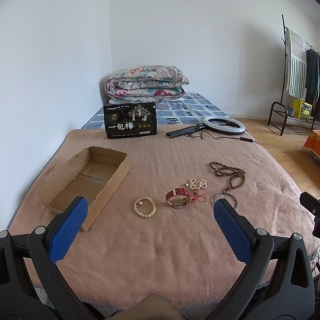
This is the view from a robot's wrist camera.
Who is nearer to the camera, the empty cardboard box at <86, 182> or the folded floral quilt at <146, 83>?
the empty cardboard box

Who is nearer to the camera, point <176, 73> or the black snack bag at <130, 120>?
the black snack bag at <130, 120>

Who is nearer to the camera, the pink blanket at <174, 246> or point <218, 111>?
the pink blanket at <174, 246>

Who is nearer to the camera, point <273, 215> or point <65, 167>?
point <273, 215>

